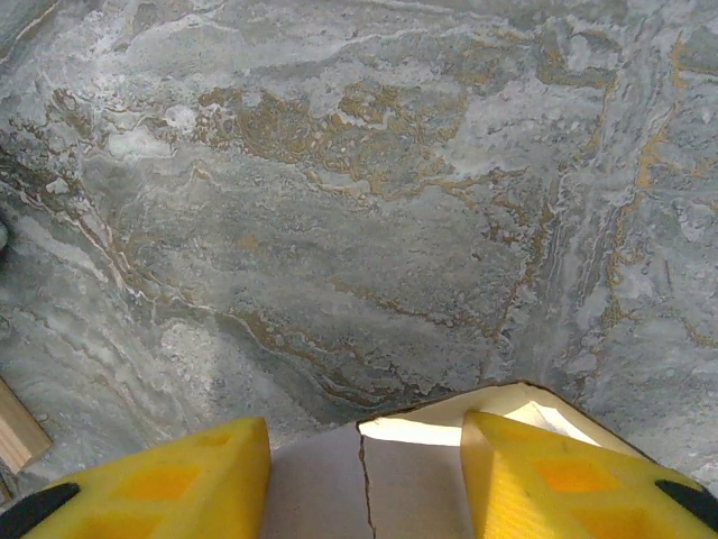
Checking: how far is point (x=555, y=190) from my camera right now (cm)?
15.9cm

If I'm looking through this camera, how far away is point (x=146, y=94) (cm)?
20.8cm

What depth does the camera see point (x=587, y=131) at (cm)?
15.2cm

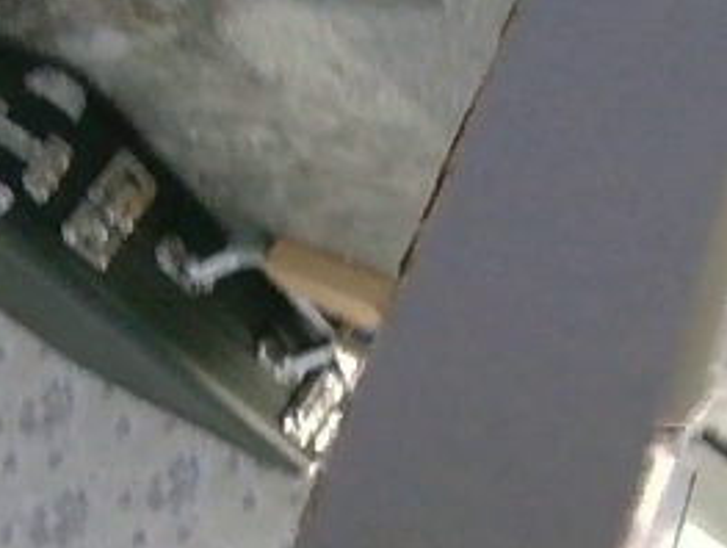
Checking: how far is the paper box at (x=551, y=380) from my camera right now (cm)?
11.6cm

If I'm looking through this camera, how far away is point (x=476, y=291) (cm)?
12.0cm

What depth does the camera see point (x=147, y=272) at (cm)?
46.5cm

